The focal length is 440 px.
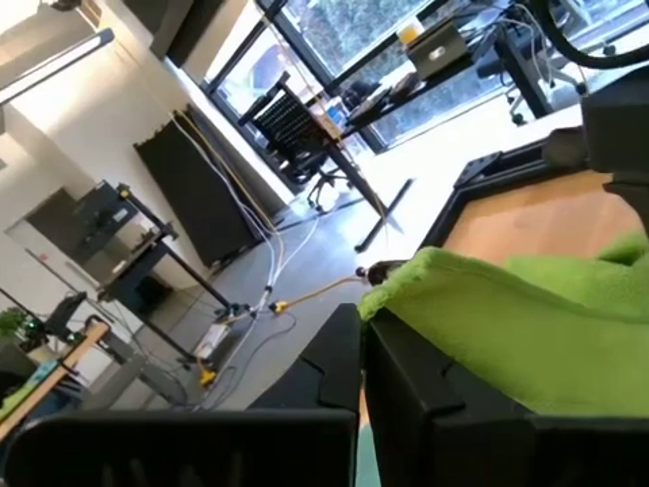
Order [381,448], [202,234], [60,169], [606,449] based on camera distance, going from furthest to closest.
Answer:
1. [202,234]
2. [60,169]
3. [381,448]
4. [606,449]

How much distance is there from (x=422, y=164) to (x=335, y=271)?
113.1 cm

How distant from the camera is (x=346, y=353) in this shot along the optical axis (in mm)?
74

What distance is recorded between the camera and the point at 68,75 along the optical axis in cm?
428.8

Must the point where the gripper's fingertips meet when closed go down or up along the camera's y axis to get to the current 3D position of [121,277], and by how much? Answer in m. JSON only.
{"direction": "down", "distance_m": 0.228}

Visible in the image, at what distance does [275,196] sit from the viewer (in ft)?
17.295

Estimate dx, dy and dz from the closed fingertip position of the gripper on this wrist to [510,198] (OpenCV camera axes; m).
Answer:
(0.231, -0.079, 0.456)

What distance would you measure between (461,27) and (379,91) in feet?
2.404

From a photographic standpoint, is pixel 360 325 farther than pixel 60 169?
No

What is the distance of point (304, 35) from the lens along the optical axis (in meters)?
3.876

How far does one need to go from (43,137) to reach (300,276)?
289.7 centimetres

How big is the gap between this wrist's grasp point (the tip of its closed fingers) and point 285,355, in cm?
263.7

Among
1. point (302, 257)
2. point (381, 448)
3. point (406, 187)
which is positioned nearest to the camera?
point (381, 448)

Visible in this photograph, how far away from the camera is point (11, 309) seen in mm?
3242

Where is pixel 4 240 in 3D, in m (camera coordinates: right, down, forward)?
(-2.651, -0.028, 3.577)

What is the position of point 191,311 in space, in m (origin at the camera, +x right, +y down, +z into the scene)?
(-1.356, 0.697, 4.441)

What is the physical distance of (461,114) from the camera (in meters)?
3.503

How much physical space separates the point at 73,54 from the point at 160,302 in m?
2.664

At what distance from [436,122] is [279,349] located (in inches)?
87.47

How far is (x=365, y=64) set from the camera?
367.7 cm

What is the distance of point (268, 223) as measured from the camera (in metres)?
5.038

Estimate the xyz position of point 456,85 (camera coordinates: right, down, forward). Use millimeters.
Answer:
(1001, -1195, 3325)

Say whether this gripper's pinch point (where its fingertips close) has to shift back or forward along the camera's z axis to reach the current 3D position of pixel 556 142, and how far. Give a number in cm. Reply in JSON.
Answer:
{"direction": "forward", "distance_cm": 16.3}

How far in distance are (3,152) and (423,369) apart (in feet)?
15.915

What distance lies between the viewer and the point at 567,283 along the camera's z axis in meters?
0.336

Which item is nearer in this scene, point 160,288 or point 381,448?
point 381,448
